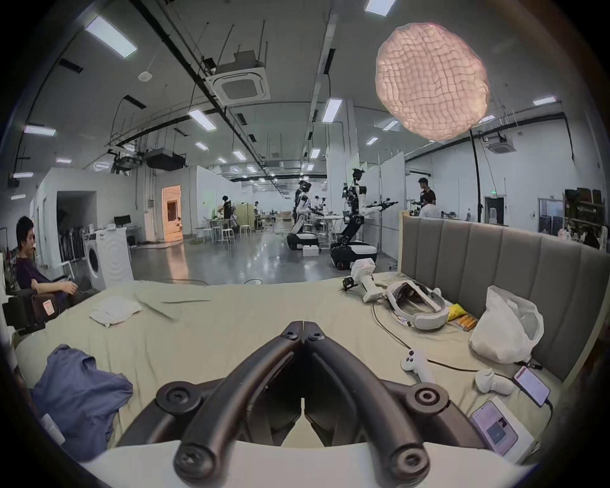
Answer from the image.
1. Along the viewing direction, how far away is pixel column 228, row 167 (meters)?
6.915 meters.
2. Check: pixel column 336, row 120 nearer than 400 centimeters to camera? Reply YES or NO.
NO.
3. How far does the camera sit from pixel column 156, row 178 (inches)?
216.5 inches.
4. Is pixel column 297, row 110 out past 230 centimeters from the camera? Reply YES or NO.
YES.
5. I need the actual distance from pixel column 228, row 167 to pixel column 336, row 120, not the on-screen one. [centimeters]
483.8 centimeters.
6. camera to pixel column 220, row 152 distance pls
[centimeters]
639.4 centimeters.
